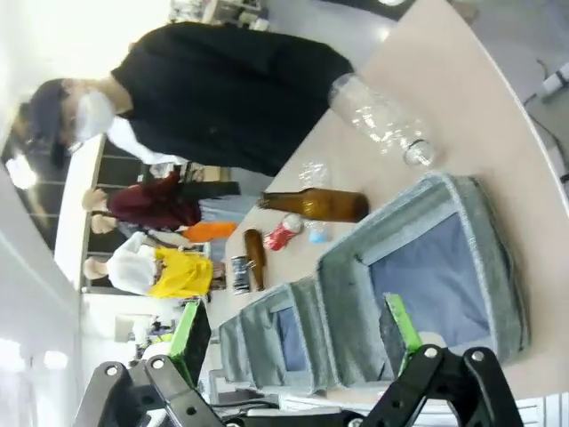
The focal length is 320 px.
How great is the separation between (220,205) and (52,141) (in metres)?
1.794

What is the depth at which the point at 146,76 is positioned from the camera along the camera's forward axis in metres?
0.662

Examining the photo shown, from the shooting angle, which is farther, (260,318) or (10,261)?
(10,261)

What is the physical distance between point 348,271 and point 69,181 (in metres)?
6.480

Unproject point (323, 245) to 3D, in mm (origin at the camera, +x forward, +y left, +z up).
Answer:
(664, -80, -51)

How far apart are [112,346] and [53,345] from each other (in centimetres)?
156.4

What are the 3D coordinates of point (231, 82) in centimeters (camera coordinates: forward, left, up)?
(68.9, 12.3, 31.8)

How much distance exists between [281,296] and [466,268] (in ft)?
1.465

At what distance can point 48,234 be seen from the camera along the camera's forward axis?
449.6cm

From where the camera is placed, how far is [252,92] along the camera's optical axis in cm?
71.3

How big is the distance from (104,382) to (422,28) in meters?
0.558

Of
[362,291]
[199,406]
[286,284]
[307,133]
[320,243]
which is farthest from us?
[307,133]

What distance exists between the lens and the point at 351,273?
532 mm

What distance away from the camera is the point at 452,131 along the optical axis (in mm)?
381

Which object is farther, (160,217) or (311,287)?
(160,217)

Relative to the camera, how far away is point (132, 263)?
2.461 meters

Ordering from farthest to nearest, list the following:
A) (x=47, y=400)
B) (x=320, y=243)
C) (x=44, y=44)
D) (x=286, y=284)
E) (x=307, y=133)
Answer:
(x=44, y=44)
(x=47, y=400)
(x=307, y=133)
(x=320, y=243)
(x=286, y=284)

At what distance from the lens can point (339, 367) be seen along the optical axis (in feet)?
1.486

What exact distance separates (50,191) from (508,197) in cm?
631.8

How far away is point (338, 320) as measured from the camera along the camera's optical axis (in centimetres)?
49.3

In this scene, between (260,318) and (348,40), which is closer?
(260,318)

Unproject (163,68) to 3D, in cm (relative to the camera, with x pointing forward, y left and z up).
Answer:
(65.2, 28.2, 35.3)

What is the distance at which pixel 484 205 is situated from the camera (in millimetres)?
301
